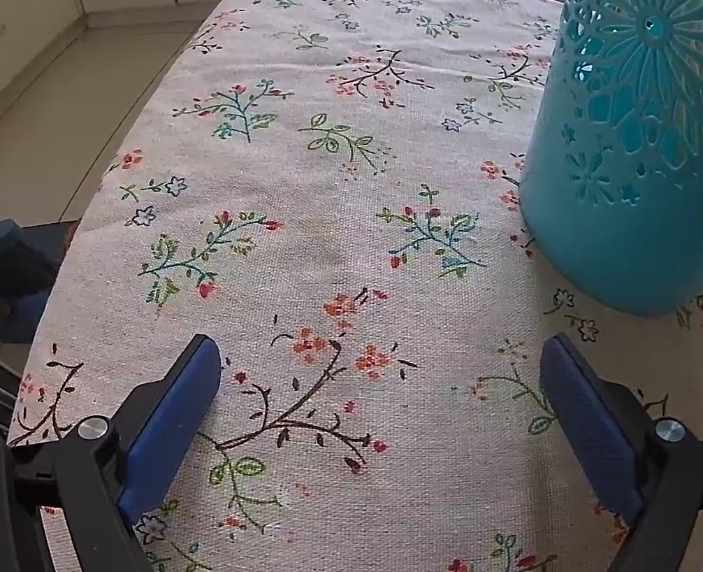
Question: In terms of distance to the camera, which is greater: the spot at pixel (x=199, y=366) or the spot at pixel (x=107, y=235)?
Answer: the spot at pixel (x=107, y=235)

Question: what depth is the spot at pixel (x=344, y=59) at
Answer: roughly 21.1 cm

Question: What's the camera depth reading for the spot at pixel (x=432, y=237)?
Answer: roughly 15.5 cm

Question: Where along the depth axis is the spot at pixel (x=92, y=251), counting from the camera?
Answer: roughly 14.2 cm

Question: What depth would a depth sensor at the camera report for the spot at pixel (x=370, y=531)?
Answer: roughly 10.3 cm

